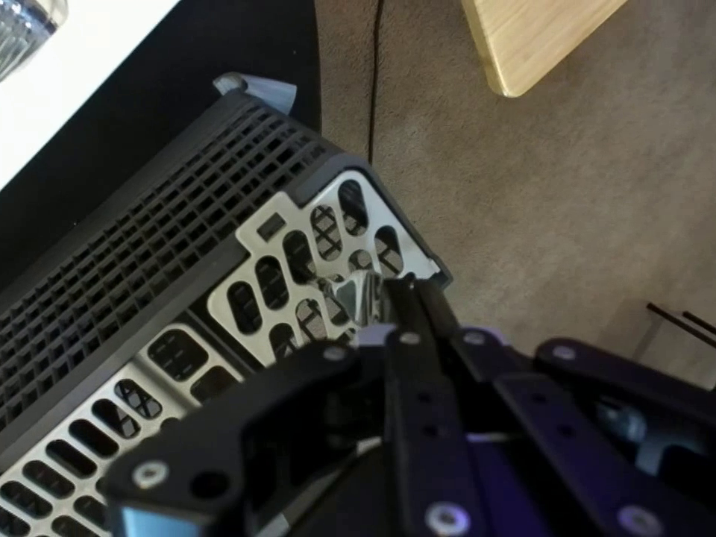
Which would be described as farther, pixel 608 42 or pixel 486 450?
pixel 608 42

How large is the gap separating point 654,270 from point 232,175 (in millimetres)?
2585

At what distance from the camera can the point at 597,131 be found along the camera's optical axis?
1.790 m

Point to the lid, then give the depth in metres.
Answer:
[292,300], 0.234 metres

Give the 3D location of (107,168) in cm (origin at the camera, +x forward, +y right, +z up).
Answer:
(30.2, -14.3, 5.7)

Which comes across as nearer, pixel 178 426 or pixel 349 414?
pixel 178 426

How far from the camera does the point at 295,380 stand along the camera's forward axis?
0.110 meters

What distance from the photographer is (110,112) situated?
290mm

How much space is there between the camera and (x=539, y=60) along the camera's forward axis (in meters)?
0.480

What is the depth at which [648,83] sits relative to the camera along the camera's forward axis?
5.957 ft

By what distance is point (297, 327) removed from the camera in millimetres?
239

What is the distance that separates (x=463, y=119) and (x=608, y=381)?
1.418 m

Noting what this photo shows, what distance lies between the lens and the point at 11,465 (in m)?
0.211

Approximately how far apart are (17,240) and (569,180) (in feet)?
5.876

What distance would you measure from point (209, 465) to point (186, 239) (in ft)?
0.568

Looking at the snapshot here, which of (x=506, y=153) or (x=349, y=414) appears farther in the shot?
(x=506, y=153)

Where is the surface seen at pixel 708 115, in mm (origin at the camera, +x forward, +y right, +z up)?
(2102, 1272, 556)

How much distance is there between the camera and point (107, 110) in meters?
0.288
